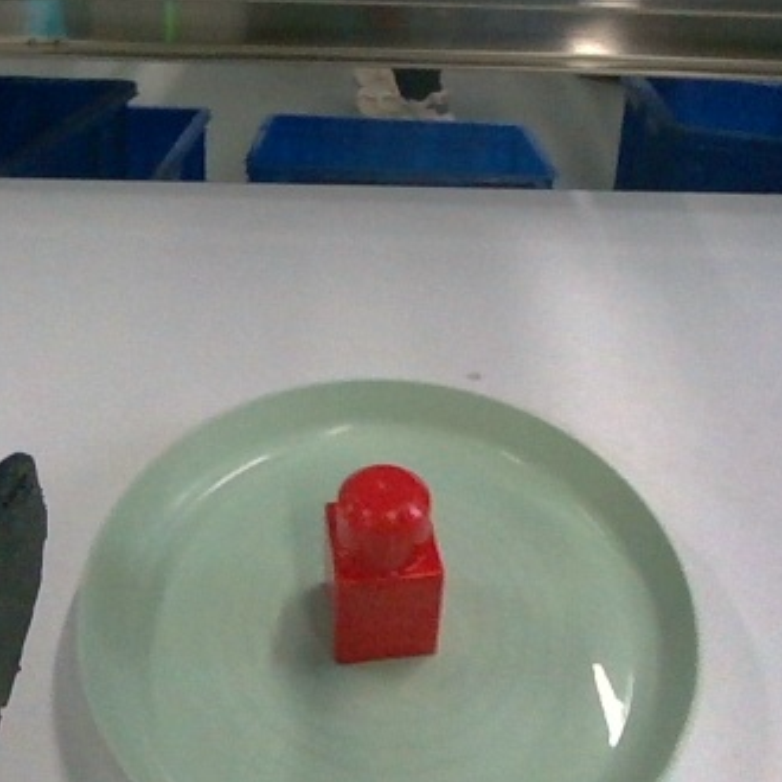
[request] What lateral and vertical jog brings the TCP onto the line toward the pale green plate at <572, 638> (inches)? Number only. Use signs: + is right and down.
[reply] (2.2, 6.7)
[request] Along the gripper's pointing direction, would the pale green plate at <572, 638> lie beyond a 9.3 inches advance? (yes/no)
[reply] No
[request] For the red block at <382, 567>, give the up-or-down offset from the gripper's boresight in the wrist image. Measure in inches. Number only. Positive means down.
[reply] 5.2
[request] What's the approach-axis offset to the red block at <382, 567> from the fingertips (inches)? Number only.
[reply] 4.4
